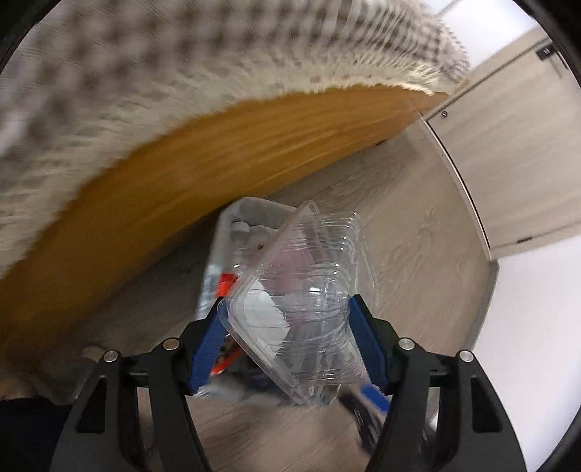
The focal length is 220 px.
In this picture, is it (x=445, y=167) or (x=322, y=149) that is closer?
(x=322, y=149)

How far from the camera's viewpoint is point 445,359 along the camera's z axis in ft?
0.20

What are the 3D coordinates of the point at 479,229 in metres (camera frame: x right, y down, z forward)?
(0.966, -0.083, 0.824)

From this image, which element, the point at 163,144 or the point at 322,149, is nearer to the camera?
the point at 163,144

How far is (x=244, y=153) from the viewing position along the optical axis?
17.1cm

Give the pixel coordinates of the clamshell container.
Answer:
(305,291)

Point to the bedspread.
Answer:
[145, 73]

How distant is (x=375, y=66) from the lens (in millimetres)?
108

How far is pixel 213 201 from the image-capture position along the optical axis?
0.818ft

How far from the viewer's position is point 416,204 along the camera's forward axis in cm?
67.5

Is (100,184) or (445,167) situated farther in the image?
(445,167)

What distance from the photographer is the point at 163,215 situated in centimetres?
18.4

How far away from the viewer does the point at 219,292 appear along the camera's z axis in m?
0.24

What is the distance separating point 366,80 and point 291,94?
0.230ft

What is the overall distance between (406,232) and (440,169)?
0.49m

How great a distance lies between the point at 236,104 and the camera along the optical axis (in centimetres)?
9.5

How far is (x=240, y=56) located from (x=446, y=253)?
0.88 meters

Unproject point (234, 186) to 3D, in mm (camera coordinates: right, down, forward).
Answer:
(-61, -67, 241)

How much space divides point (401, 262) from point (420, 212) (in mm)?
222
